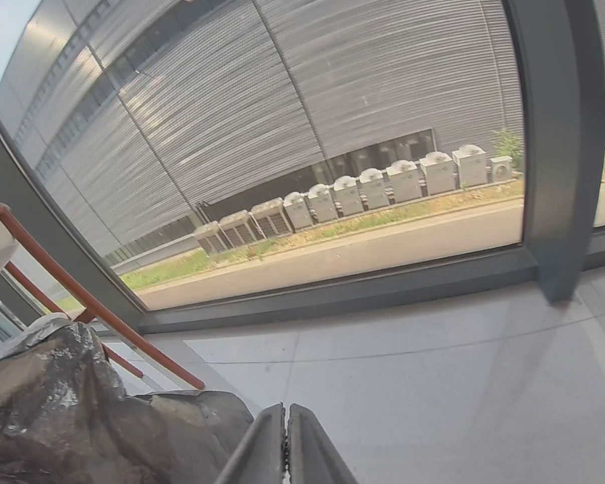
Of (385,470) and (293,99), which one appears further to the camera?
(293,99)

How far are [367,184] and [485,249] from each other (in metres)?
0.361

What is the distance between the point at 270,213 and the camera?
67.3 centimetres

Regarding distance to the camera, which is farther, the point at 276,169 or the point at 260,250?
the point at 260,250

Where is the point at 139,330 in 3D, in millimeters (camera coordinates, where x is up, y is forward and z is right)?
(-381, 992, -734)

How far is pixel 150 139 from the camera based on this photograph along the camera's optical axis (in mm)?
600

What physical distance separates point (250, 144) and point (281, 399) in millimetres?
602

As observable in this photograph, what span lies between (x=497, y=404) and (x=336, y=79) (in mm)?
687

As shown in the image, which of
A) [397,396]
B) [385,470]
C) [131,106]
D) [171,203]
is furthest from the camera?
[171,203]

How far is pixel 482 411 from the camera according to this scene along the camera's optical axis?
36.2cm

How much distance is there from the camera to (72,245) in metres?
0.803

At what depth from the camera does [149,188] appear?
68.9cm

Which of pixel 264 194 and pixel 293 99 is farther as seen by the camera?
pixel 264 194

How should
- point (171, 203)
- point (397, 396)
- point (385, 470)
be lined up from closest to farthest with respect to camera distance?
1. point (385, 470)
2. point (397, 396)
3. point (171, 203)

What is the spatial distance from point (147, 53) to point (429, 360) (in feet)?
3.048

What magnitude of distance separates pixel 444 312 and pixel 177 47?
2.811 ft

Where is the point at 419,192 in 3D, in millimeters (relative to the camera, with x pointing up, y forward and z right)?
(116, 571, 266)

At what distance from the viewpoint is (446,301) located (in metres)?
0.595

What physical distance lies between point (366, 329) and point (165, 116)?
728mm

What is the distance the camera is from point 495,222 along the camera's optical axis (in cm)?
56.2

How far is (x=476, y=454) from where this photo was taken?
30.6 cm

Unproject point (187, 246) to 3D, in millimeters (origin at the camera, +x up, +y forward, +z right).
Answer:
(-10, 790, -367)

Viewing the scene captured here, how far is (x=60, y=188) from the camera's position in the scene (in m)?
0.736
